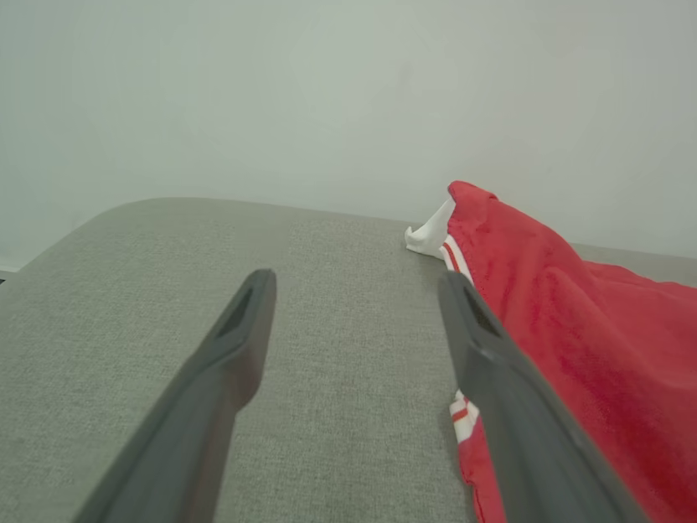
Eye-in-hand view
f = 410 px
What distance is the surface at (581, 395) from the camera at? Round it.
~24 cm

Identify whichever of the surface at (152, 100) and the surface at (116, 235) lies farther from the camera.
The surface at (152, 100)

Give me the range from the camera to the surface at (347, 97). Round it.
~57 cm

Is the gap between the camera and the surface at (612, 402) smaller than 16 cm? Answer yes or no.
No

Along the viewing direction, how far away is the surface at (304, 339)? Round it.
~27 cm

